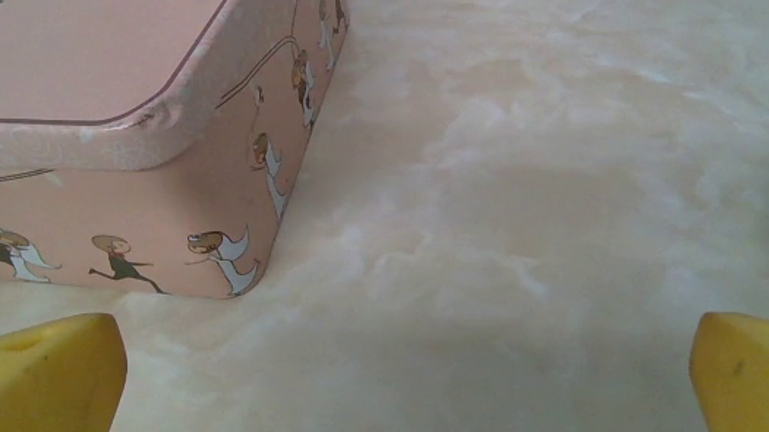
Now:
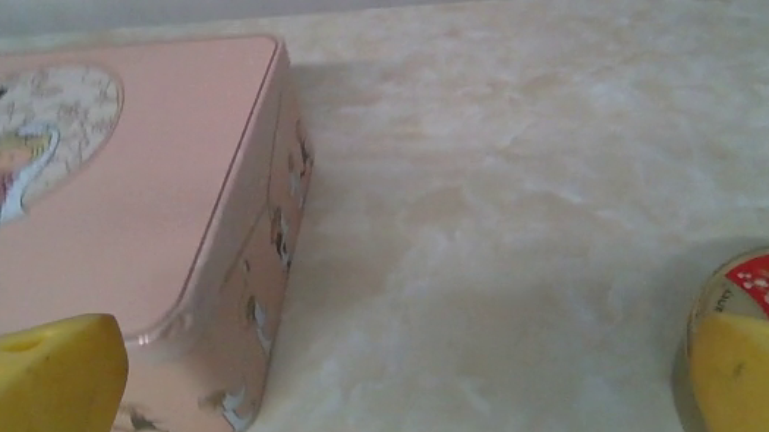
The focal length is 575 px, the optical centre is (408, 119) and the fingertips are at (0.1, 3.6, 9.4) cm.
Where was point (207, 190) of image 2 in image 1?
out of view
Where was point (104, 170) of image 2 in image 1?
out of view
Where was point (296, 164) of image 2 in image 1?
[329, 16]
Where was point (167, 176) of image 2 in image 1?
out of view
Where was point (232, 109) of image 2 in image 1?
out of view
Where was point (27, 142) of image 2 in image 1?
out of view
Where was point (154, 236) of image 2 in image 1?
[145, 26]
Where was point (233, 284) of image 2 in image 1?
[240, 107]
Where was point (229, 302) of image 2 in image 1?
[233, 125]
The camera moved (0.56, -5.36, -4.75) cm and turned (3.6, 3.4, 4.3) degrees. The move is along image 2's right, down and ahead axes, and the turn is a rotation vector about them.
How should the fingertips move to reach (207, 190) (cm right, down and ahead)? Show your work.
Match in image 1: out of view, so can't triangulate
Depth ≈ 22.7 cm
Right of the camera = (x - centre x) * depth / focal length = (207 - 408) * 22.7 / 575 = -7.9 cm
Down from the camera = (y - centre y) * depth / focal length = (190 - 119) * 22.7 / 575 = 2.8 cm
From the fingertips = (right, down, depth) - fingertips = (-7.9, 2.8, 22.7) - (0.1, 3.6, 9.4) = (-8.0, -0.8, 13.3) cm
Between the fingers? no
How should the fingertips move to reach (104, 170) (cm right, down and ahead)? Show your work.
Match in image 1: out of view, so can't triangulate
Depth ≈ 24.0 cm
Right of the camera = (x - centre x) * depth / focal length = (104 - 408) * 24.0 / 575 = -12.7 cm
Down from the camera = (y - centre y) * depth / focal length = (170 - 119) * 24.0 / 575 = 2.1 cm
From the fingertips = (right, down, depth) - fingertips = (-12.7, 2.1, 24.0) - (0.1, 3.6, 9.4) = (-12.8, -1.5, 14.6) cm
Between the fingers? no
